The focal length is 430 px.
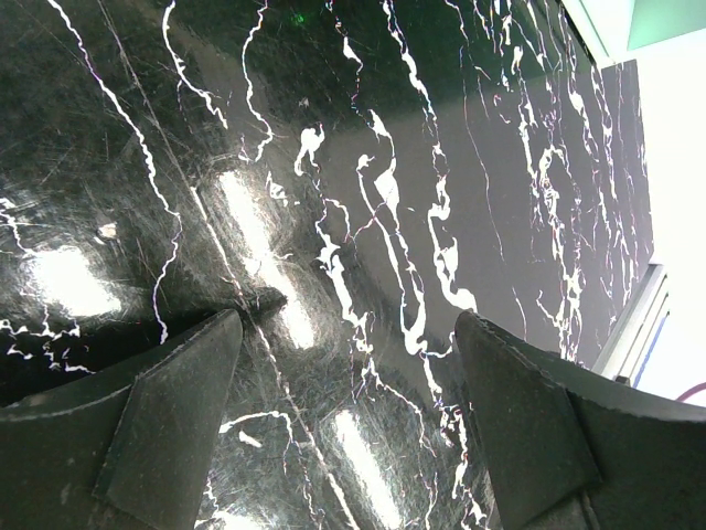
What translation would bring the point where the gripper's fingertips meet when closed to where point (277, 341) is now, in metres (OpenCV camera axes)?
(-0.028, 0.009, 0.017)

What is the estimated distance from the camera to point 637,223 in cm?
47.8

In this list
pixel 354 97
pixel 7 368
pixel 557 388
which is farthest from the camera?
pixel 354 97

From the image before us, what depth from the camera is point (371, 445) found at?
20.5 centimetres

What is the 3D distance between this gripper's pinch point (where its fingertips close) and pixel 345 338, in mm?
43

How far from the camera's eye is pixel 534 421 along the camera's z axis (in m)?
0.092

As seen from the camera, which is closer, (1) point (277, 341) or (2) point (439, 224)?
(1) point (277, 341)

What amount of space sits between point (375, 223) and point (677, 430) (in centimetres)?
15.6

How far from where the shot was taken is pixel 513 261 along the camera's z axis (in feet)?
0.951

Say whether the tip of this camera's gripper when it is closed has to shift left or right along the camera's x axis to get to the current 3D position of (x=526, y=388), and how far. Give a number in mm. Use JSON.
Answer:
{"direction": "right", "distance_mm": 40}

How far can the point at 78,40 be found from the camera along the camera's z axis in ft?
0.389

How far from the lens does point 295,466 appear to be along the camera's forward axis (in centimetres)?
17.5

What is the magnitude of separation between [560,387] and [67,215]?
13.1 centimetres

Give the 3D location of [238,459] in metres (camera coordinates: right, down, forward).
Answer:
(-0.043, 0.070, 0.157)

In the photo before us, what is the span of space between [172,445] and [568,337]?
0.348 m

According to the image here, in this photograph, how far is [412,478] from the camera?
0.227 m

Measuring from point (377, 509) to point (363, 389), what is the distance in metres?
0.064

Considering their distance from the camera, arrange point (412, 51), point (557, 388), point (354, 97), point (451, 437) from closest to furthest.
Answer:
point (557, 388)
point (354, 97)
point (412, 51)
point (451, 437)

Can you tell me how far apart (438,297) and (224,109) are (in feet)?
0.473

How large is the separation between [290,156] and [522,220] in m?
0.191

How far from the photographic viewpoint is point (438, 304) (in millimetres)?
235

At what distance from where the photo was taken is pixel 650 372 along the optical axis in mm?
548

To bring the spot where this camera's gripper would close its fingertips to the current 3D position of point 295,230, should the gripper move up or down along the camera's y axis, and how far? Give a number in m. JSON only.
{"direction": "up", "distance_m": 0.035}

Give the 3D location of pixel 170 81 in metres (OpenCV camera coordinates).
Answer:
(-0.058, -0.060, 0.135)

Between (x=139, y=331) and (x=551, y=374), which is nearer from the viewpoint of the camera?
(x=551, y=374)

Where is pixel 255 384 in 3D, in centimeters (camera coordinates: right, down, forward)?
(-3.7, 4.3, 16.1)

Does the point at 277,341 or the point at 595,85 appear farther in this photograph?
the point at 595,85
